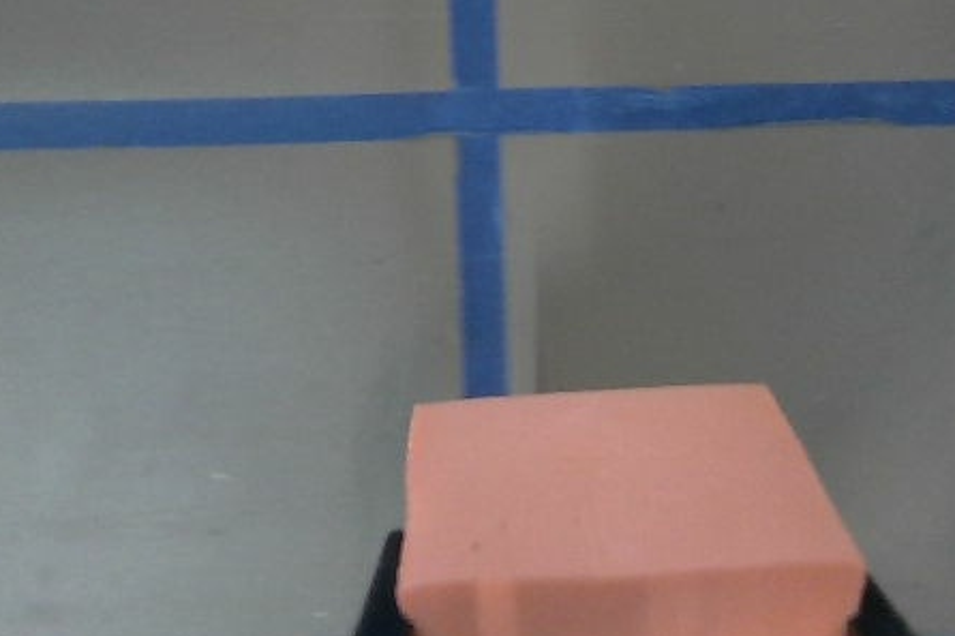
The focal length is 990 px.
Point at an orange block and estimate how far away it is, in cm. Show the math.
Location: (630, 562)
Opposite edges: (401, 559), (861, 559)
Apparent span = 861 - 401 = 460 px
True span ~ 6.0 cm
Depth = focal length * true span / apparent span = 990 * 6.0 / 460 = 12.9 cm
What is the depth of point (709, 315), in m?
0.219
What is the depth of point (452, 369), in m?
0.219
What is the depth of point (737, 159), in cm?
21.5
